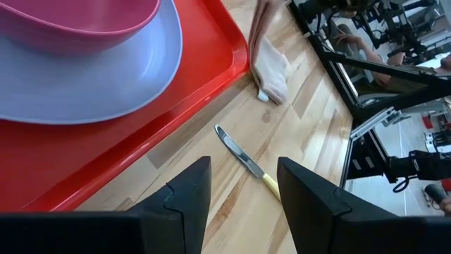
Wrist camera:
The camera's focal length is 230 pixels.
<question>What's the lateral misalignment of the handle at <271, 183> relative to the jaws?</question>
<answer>Right: 5.7 cm.</answer>
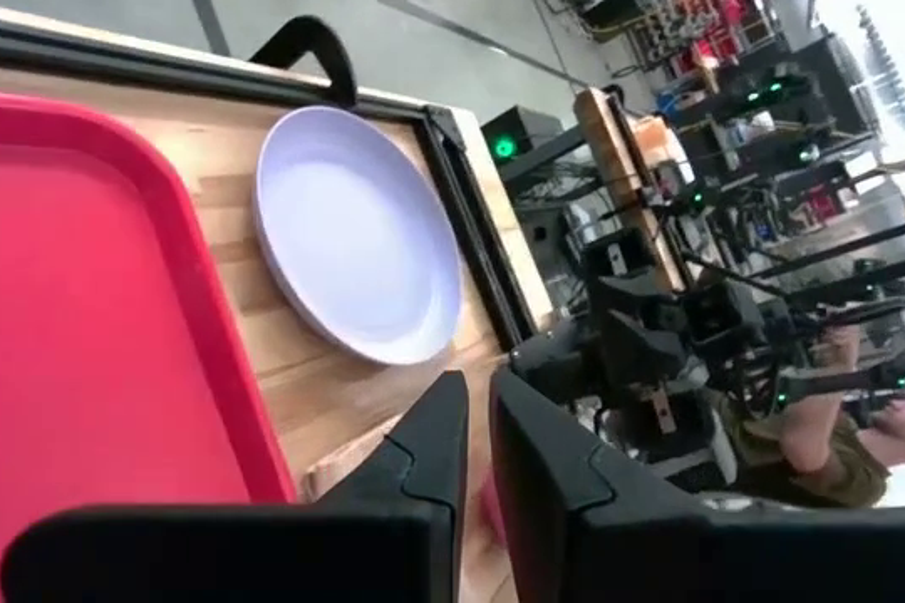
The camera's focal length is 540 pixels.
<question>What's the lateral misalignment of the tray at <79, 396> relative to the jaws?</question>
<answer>Left: 21.1 cm.</answer>
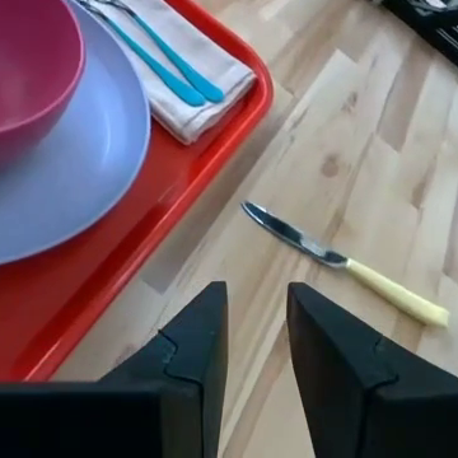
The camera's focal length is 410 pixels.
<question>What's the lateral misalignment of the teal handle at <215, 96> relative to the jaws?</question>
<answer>Left: 2.1 cm.</answer>
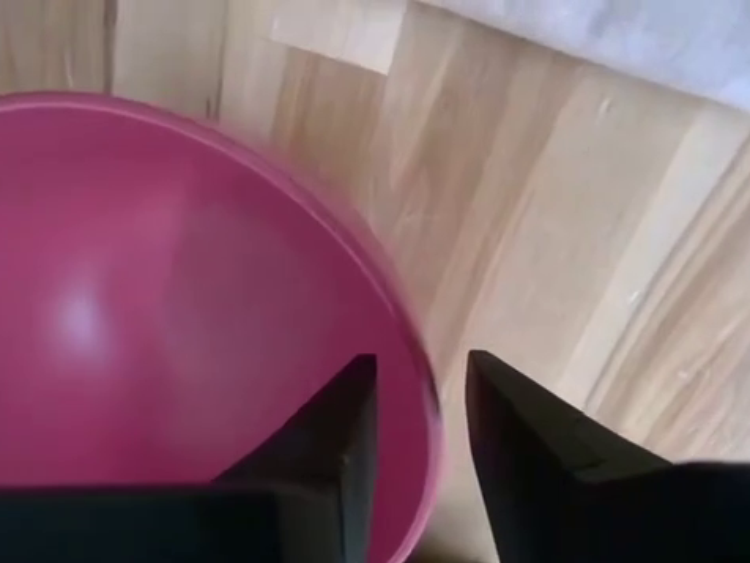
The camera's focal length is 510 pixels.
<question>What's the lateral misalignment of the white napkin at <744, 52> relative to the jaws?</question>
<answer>Right: 8.0 cm.</answer>
